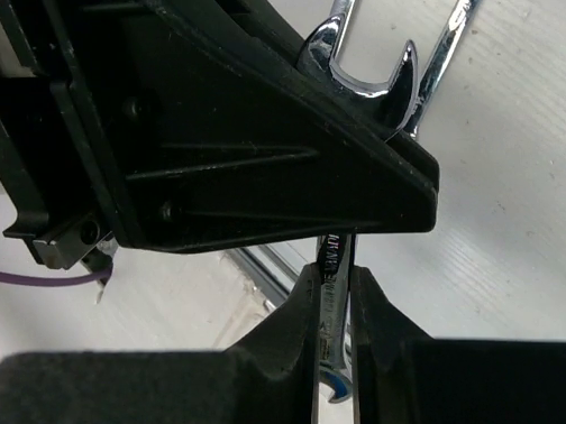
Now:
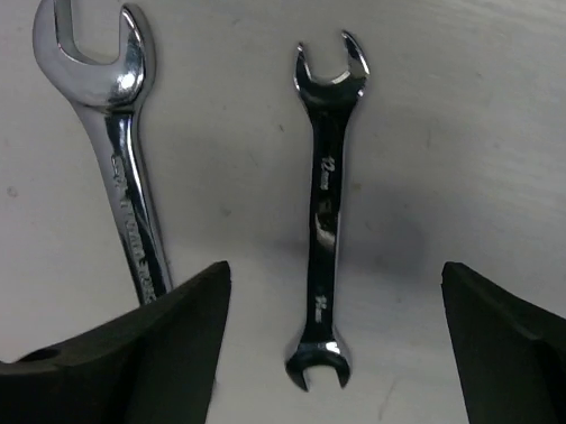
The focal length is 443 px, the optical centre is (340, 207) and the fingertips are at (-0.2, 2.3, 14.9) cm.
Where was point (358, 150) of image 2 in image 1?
[484, 10]
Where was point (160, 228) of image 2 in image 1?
[354, 16]
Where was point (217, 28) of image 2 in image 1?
out of view
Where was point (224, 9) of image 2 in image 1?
out of view
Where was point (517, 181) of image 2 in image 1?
out of view
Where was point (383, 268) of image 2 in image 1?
[467, 95]
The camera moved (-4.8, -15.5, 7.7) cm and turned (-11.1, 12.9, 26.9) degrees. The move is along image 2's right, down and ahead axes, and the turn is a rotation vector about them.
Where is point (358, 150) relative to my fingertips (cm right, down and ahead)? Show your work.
In image 1: (484, 10)
Lens distortion: small
Without the rotation = (484, 10) rotated by (11.1, -12.9, -26.9) degrees = (260, -122)
Parallax in y = -122 − 150 = -272 px
Pixels from centre = -122 − 207 = -329 px
Depth = (focal length × move down − pixels from centre × move ahead) / parallax = (443 × (-15.5) − (-329) × 7.7) / (-272) = (-6866.5 − (-2533.3)) / (-272) = -4333.2 / (-272) = 15.9 cm
Right of the camera = (x − centre x) × depth / focal length = (358 − 340) × 15.9 / 443 = 0.6 cm
Down from the camera = (y − centre y) × depth / focal length = (150 − 207) × 15.9 / 443 = -2.0 cm
From the fingertips = (right, down, depth) − fingertips = (0.6, -2.0, 15.9) − (-0.2, 2.3, 14.9) = (0.8, -4.3, 1.0) cm
If I closed now, would that point be between the fingertips? no
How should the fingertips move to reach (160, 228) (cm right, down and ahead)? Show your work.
In image 1: (354, 16)
Lens distortion: small
Without the rotation = (354, 16) rotated by (11.1, -12.9, -26.9) degrees = (127, -63)
Parallax in y = -63 − 228 = -291 px
Pixels from centre = -63 − 207 = -270 px
Depth = (focal length × move down − pixels from centre × move ahead) / parallax = (443 × (-15.5) − (-270) × 7.7) / (-291) = (-6866.5 − (-2079)) / (-291) = -4787.5 / (-291) = 16.5 cm
Right of the camera = (x − centre x) × depth / focal length = (160 − 340) × 16.5 / 443 = -6.7 cm
Down from the camera = (y − centre y) × depth / focal length = (228 − 207) × 16.5 / 443 = 0.8 cm
From the fingertips = (right, down, depth) − fingertips = (-6.7, 0.8, 16.5) − (-0.2, 2.3, 14.9) = (-6.5, -1.5, 1.6) cm
If I closed now, would that point be between the fingertips? no
